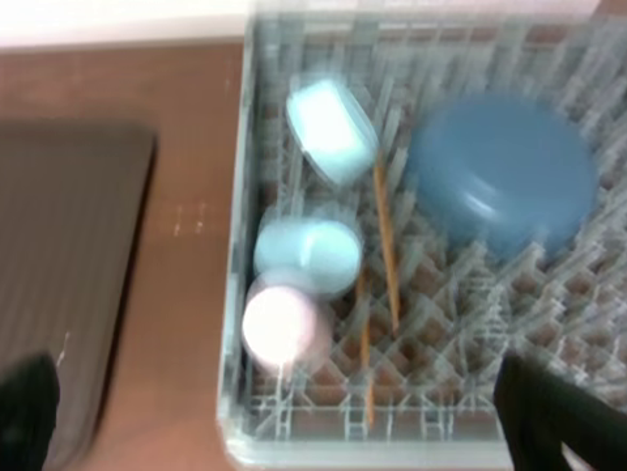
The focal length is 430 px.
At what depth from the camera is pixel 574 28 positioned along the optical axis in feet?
1.81

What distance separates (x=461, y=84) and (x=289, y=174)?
274mm

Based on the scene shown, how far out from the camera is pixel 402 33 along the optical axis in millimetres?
545

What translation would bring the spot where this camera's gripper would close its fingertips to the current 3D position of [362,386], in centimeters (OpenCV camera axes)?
(5.1, 10.1, 29.0)

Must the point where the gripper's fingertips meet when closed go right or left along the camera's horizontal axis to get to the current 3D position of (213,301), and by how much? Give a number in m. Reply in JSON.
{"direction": "left", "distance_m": 0.097}

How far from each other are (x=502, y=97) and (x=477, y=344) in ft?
0.84

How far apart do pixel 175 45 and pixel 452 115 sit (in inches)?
17.06

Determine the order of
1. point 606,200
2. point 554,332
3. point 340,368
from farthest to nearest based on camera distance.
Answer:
point 606,200 > point 554,332 > point 340,368

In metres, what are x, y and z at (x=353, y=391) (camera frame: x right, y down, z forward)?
(0.035, 0.140, 0.383)

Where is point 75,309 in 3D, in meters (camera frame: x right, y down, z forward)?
(-0.245, 0.076, 0.418)

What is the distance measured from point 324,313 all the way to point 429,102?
1.150 feet

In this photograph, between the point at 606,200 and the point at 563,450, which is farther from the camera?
the point at 606,200

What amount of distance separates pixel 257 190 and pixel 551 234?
30.2 centimetres

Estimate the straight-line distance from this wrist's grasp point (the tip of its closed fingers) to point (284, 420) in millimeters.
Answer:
302

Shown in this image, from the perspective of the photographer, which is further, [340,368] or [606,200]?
[606,200]

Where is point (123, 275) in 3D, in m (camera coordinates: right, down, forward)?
(-0.204, 0.043, 0.440)

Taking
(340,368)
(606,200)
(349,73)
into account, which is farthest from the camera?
(349,73)

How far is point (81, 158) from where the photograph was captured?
51.2cm

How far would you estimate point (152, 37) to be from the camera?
626 millimetres

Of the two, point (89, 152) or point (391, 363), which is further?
point (89, 152)

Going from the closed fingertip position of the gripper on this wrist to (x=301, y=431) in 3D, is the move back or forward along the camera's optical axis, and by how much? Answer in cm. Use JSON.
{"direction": "forward", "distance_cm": 27.0}

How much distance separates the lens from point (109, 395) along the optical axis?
382 mm

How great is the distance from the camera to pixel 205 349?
1.348 ft

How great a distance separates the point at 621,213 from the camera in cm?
49.3

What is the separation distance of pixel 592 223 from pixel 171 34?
61.3cm

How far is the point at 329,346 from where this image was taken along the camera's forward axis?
15.03 inches

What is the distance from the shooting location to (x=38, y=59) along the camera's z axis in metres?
0.60
